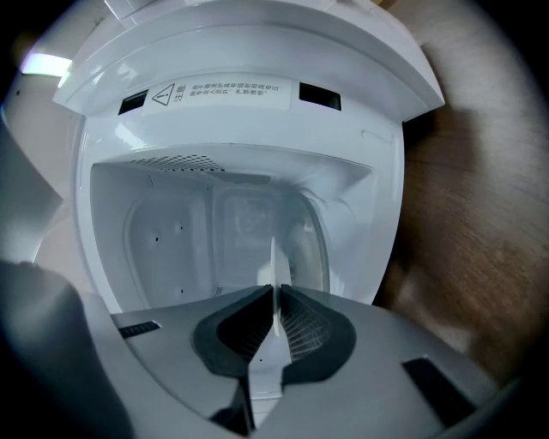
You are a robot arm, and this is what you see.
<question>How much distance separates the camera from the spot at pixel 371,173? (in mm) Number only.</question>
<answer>59</answer>
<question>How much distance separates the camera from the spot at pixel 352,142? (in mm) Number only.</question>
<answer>49</answer>
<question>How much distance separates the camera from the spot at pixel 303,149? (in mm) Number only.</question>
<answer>49</answer>
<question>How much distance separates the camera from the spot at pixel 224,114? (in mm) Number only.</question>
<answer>41</answer>
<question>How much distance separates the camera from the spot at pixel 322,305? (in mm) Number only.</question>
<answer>67</answer>
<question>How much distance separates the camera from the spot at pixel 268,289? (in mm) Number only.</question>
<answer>96</answer>
